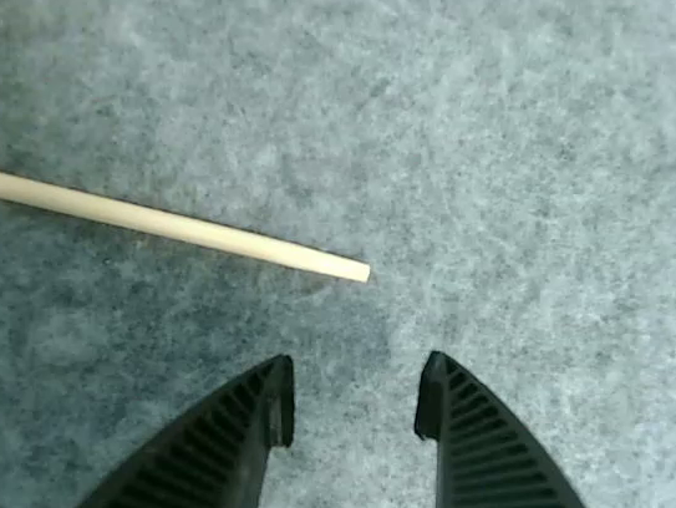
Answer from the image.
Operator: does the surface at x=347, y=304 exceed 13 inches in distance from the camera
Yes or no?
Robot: no
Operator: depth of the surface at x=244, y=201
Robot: 5.5 inches from the camera.
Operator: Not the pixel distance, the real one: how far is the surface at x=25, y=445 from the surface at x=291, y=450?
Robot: The distance is about 2.3 inches.
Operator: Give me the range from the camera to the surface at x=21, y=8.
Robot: It's 5.4 inches away.
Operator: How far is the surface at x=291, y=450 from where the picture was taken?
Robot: Depth: 5.2 inches.
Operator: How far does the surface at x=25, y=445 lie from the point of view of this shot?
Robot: Looks like 4.8 inches.
